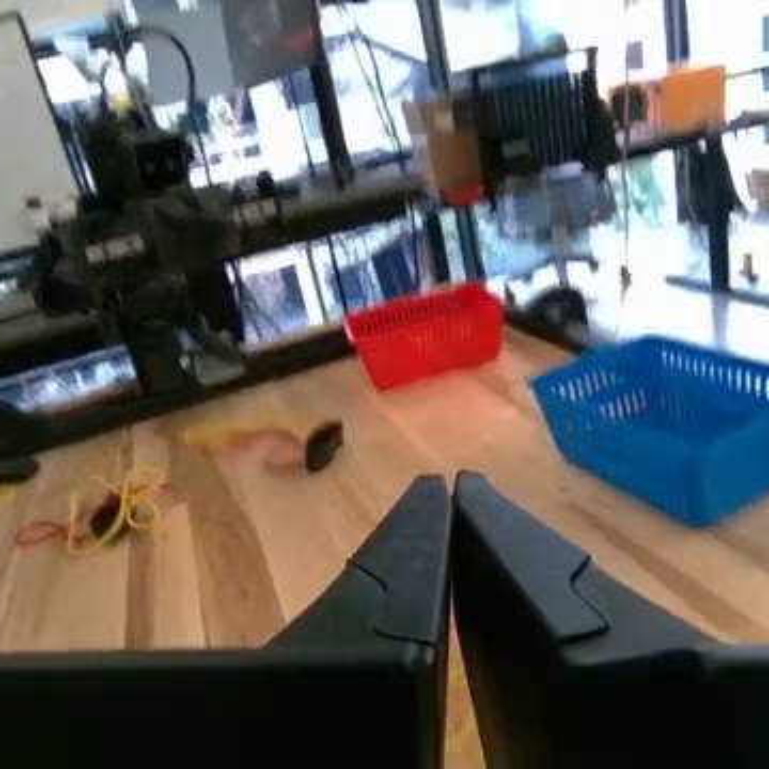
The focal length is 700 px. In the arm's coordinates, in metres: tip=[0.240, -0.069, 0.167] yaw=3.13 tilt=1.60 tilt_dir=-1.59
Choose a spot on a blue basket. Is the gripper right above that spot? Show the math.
Blue basket: pixel (691, 424)
Going straight down, the gripper lands: below the image
Offset right in the image ≈ 0.168 m
Offset up in the image ≈ 0.340 m
Image right, in the arm's axes = (cos(yaw), sin(yaw)) = (cos(3.13), sin(3.13)) = (-1.000, 0.012)
Image up, in the arm's axes = (-sin(yaw), cos(yaw)) = (-0.012, -1.000)
Move = offset right · image right + offset up · image up = 0.168 · (-1.000, 0.012) + 0.340 · (-0.012, -1.000) = (-0.172, -0.338) m
Goal = tip + move = (0.240, -0.069) + (-0.172, -0.338) = (0.068, -0.407) m
Distance to move = √((-0.172)² + (-0.338)²) = 0.379 m
Lined up (within 0.02 m)? 0.379 ≥ 0.02, so no
